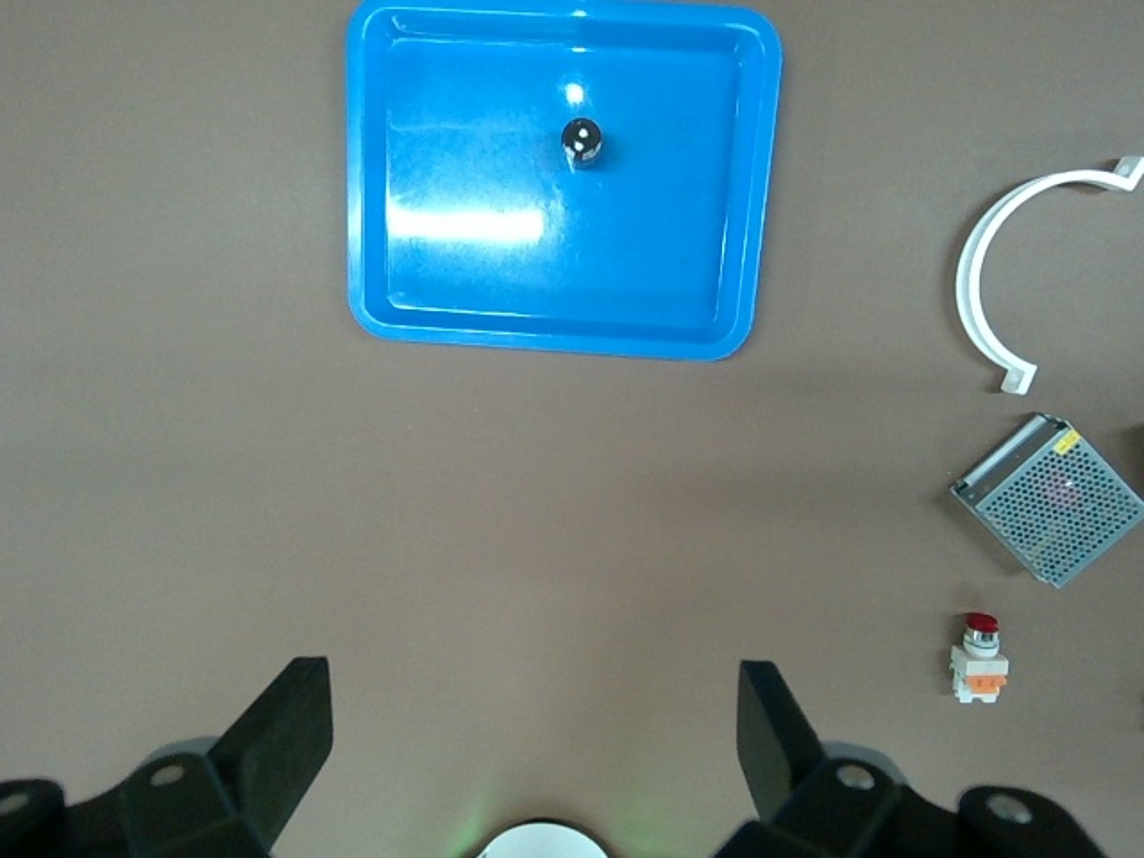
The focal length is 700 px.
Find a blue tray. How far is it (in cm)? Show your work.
Pixel: (487, 242)
Endpoints: (348, 159), (766, 187)
Span in the image = √((766 - 348)² + (187 - 159)²) = 419 px
True span ≈ 33.3 cm
Distance from the camera = focal length · true span / span in the image = 700 · 33.3 / 419 = 55.6 cm
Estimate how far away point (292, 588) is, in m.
0.660
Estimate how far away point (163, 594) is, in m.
0.666
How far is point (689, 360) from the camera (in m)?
0.598
